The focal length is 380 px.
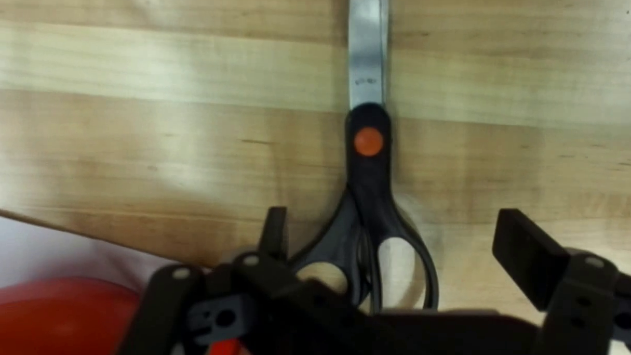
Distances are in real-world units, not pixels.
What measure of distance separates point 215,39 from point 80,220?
10.7 centimetres

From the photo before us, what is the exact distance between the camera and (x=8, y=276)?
190 millimetres

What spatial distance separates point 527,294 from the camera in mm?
134

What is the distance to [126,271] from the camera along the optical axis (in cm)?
18.7

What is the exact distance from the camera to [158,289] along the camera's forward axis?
99mm

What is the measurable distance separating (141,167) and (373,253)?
11.0cm

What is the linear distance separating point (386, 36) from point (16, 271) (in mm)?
205

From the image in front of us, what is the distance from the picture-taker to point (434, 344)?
3.23 inches

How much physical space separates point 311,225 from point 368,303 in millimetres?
48

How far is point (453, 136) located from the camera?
161mm

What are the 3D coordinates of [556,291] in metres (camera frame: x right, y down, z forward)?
(0.059, 0.028, 0.092)

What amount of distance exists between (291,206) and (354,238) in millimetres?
32

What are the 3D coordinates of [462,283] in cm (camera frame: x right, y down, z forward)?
(7.0, 5.0, 18.0)

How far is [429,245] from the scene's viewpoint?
175 millimetres

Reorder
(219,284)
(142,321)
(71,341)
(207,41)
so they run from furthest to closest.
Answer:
1. (207,41)
2. (71,341)
3. (219,284)
4. (142,321)

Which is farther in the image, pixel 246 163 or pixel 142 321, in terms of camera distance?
pixel 246 163

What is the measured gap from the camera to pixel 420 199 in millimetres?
169

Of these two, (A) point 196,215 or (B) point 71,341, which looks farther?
(A) point 196,215

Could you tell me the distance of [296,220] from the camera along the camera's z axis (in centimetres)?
17.6

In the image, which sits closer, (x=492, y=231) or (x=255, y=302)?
(x=255, y=302)

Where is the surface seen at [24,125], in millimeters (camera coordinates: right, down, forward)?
(-127, -23, 169)

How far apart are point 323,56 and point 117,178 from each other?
107 mm

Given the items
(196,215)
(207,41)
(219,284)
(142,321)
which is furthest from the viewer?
(196,215)
